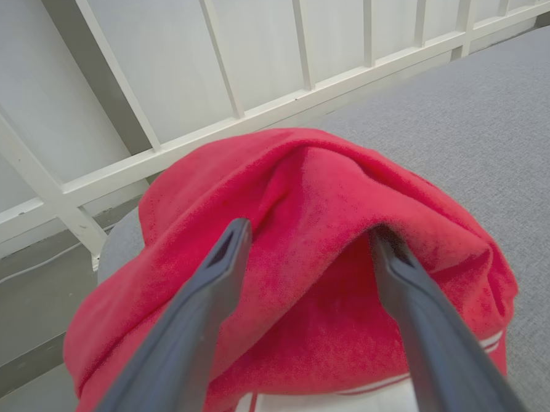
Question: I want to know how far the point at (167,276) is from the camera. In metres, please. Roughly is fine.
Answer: 0.11 metres

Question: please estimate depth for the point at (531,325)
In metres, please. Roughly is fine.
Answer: 0.15 metres

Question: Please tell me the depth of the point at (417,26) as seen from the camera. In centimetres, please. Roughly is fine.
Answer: 70 centimetres

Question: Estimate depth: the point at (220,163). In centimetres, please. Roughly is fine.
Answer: 15 centimetres

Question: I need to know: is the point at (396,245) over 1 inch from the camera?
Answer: Yes

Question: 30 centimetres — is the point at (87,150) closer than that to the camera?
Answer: No

